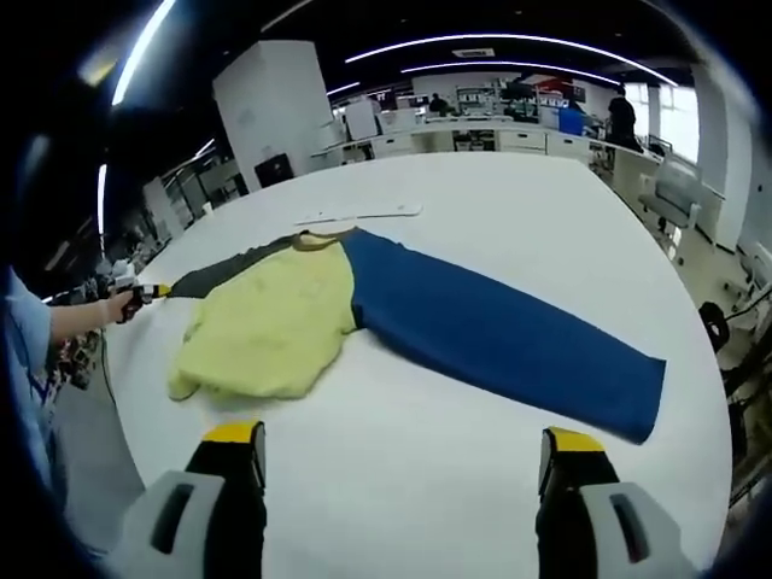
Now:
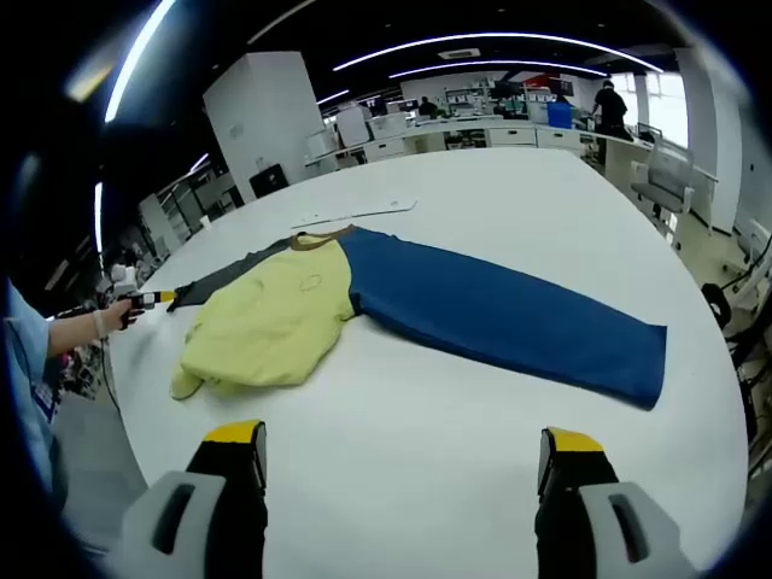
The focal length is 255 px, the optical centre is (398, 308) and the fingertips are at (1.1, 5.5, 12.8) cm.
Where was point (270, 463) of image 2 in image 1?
[268, 464]
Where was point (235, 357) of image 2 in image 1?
[234, 363]
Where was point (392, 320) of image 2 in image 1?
[394, 337]
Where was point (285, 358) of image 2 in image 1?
[285, 369]
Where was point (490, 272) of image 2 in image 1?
[494, 290]
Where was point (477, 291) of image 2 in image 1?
[480, 311]
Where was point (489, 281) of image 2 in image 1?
[492, 300]
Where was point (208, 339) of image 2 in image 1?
[207, 341]
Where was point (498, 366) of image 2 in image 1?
[497, 393]
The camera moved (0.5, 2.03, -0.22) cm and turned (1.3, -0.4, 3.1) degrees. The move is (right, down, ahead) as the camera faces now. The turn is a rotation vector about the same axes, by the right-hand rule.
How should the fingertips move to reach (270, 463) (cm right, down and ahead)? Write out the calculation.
Match in image 1: (268, 464)
Lens distortion: too large to triangulate
Depth by eye: about 15.4 cm
Right of the camera: about -10.0 cm
Down from the camera: about 12.1 cm
Offset = (right, down, depth) - fingertips = (-10.0, 12.1, 15.4) - (1.1, 5.5, 12.8) = (-11.1, 6.6, 2.6) cm
Between the fingers? no
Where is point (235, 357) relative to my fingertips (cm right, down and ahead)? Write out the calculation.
Match in image 1: (234, 363)
Lens distortion: too large to triangulate
Depth by eye: about 20.8 cm
Right of the camera: about -15.9 cm
Down from the camera: about 4.7 cm
Offset = (right, down, depth) - fingertips = (-15.9, 4.7, 20.8) - (1.1, 5.5, 12.8) = (-17.0, -0.8, 8.0) cm
Between the fingers? no
